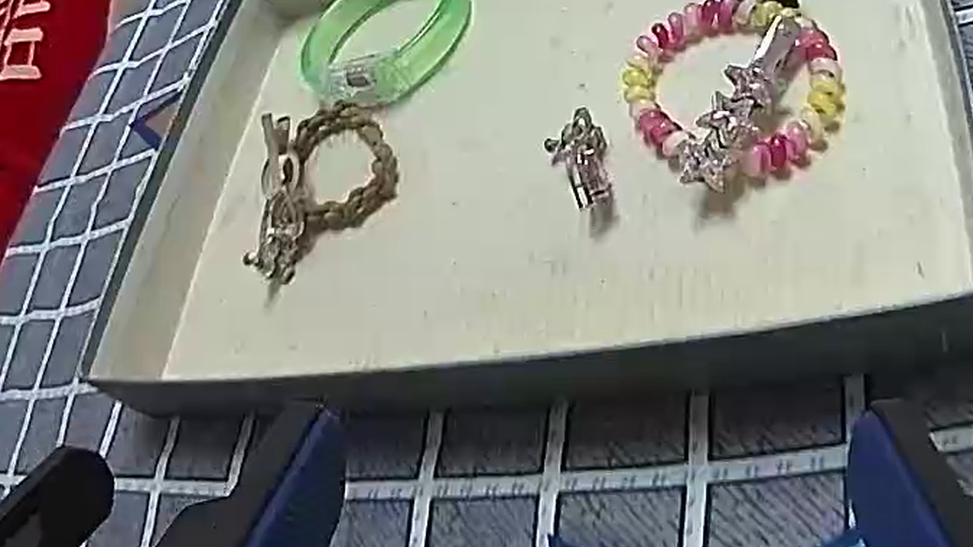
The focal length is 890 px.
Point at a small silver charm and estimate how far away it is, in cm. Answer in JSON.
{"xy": [581, 147], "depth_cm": 26.4}
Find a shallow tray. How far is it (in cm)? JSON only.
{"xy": [475, 290], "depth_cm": 26.4}
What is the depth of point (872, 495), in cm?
10.0
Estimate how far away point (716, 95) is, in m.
0.247
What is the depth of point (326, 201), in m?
0.316
